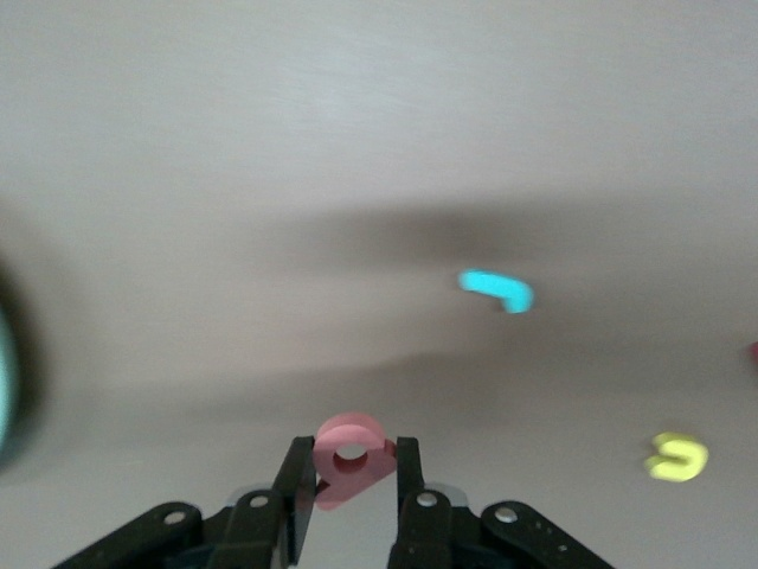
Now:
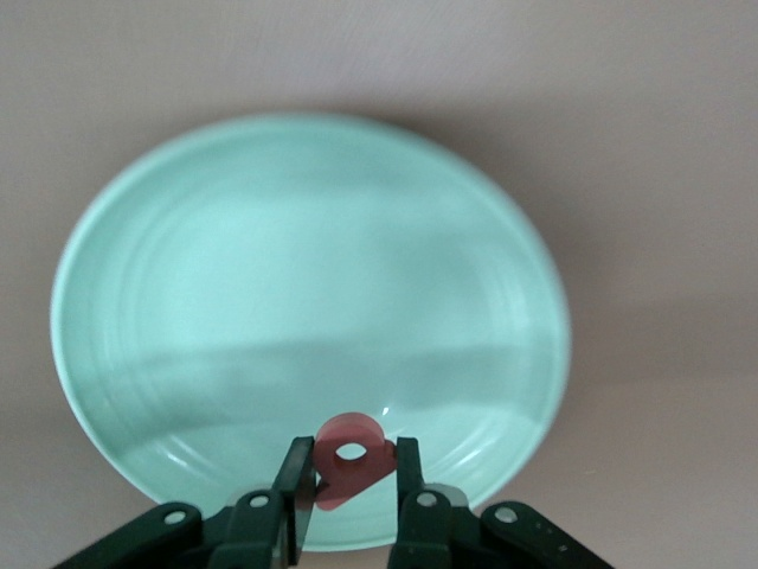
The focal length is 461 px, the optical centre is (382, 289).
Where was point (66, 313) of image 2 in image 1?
out of view
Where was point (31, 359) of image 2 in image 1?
out of view
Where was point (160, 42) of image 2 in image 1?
out of view
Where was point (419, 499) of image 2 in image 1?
on the gripper
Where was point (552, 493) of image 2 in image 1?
[104, 482]
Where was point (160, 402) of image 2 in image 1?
out of view
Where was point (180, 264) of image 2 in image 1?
out of view
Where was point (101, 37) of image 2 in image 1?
out of view
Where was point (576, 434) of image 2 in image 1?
[101, 422]
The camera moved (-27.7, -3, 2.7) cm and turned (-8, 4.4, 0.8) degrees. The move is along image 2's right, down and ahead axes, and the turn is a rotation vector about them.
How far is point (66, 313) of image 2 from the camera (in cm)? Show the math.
Match in image 1: out of view, so can't triangulate
Depth by eye ~ 16.7 cm
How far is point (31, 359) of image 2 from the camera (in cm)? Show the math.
Match in image 1: out of view, so can't triangulate
Depth by eye ~ 20.2 cm
